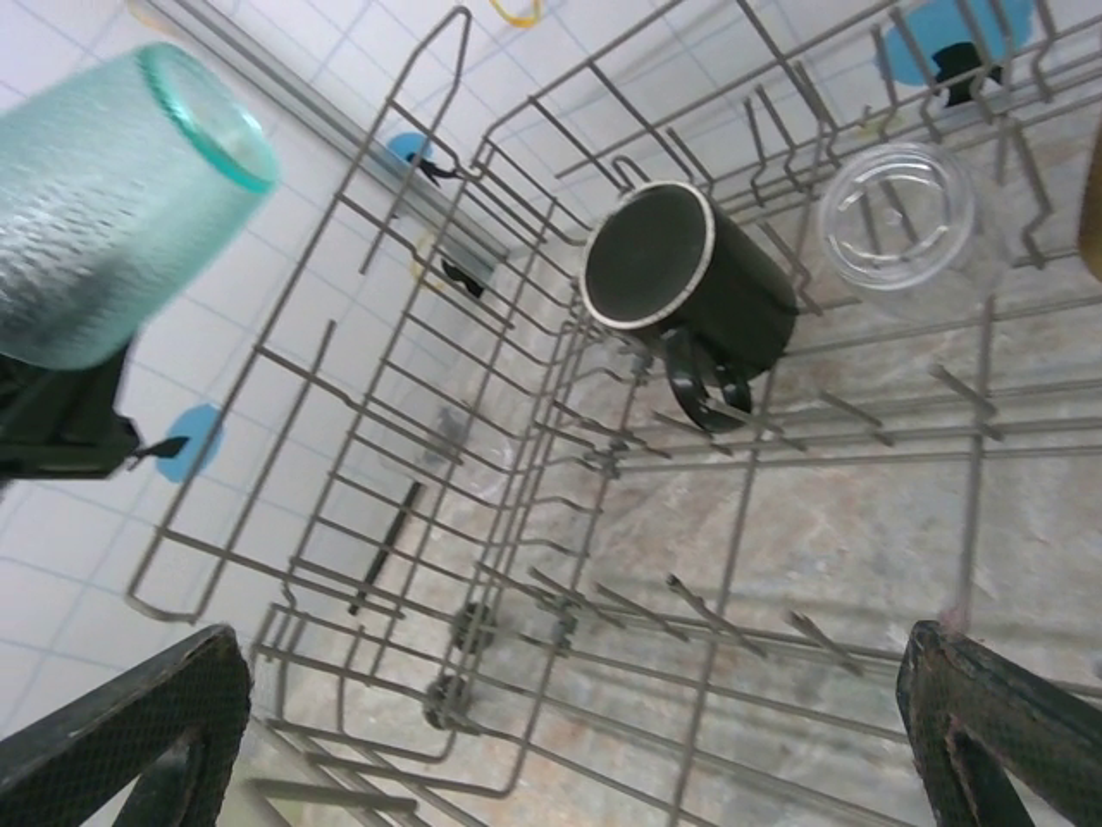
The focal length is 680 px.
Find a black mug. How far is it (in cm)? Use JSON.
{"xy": [675, 276], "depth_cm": 31.9}
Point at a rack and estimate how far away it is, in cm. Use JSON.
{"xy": [557, 633], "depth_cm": 40.2}
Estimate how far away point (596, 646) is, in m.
0.419
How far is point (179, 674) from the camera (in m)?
0.079
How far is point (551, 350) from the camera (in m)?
0.637
